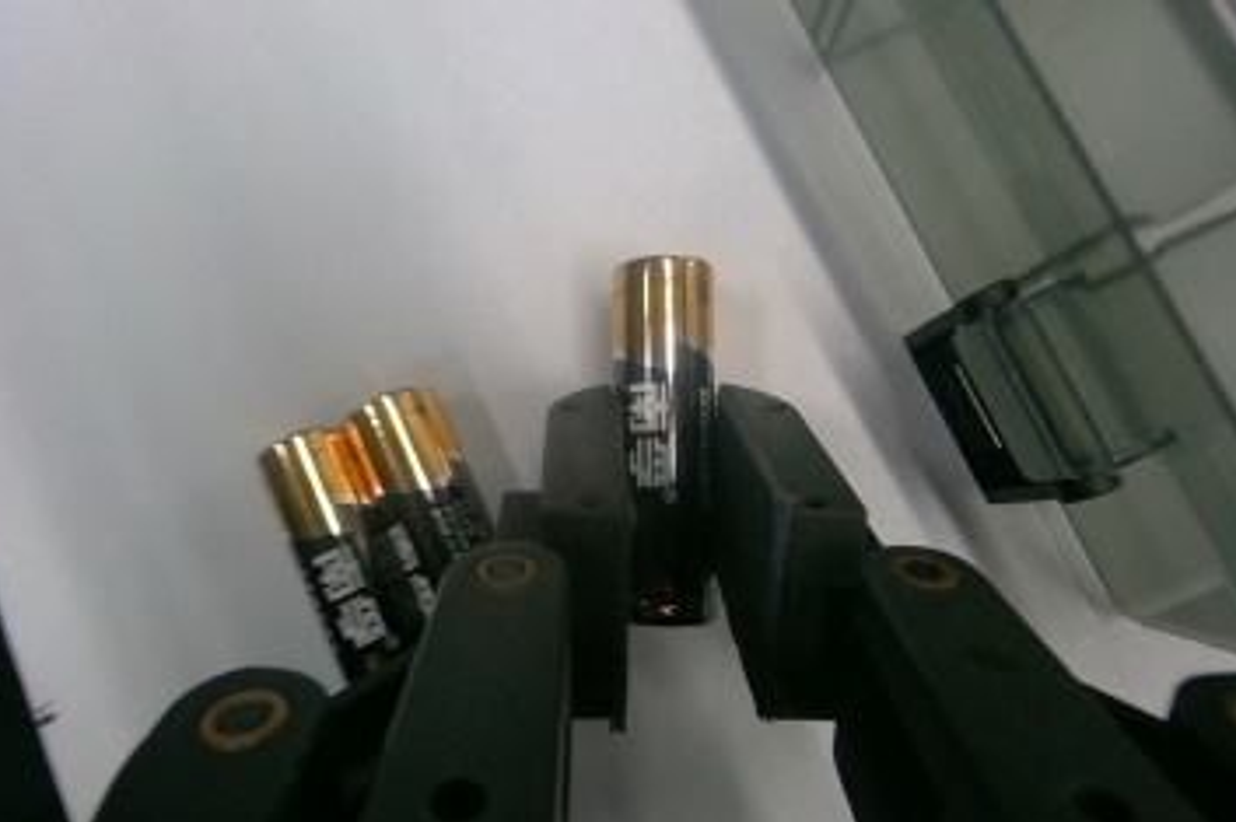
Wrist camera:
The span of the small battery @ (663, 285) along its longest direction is 4.3 cm.
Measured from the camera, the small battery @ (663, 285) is 8.7 cm away.
